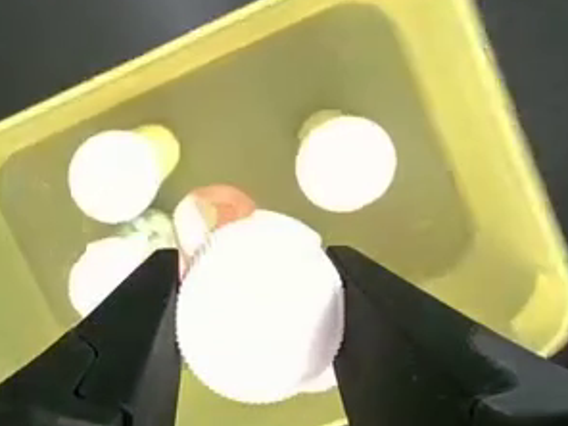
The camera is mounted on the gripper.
Distance from camera: which is greater, the point at <162, 110> or the medicine bottle near <260, 309>?
A. the point at <162, 110>
B. the medicine bottle near <260, 309>
A
Distance from camera: which is greater, the point at <66, 355> or the point at <334, 340>?
A. the point at <334, 340>
B. the point at <66, 355>
A
Distance from camera: which is greater, the point at <304, 354> or the point at <398, 85>?
A. the point at <304, 354>
B. the point at <398, 85>
B
Distance from camera: which is greater, the point at <319, 267> or the point at <52, 62>?
A. the point at <319, 267>
B. the point at <52, 62>
B
Measure the straight-line distance from the point at <319, 267> to the medicine bottle near <260, 309>.
A. 0.9 in
B. 0.4 in
B
What is the Euclidean distance between the point at <162, 110> and the point at <66, 355>?
A. 7.1 in
B. 3.3 in
A
Give me the direct distance from the point at <52, 62> to the point at <334, 340>.
A. 2.2 in
B. 1.2 in
C. 4.0 in
D. 7.4 in
D
What distance separates the point at <398, 85> from the point at <304, 354>?
A. 2.9 in
B. 13.7 in
C. 29.5 in
D. 6.3 in
D
